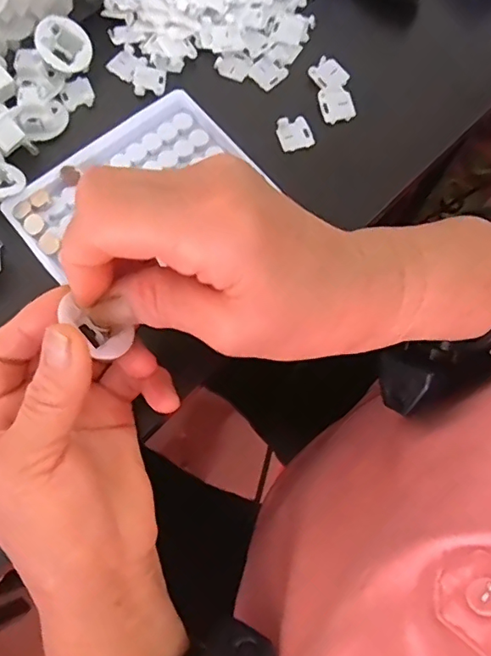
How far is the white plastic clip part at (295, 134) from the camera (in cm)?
31.6
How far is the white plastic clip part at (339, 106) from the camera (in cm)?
32.2
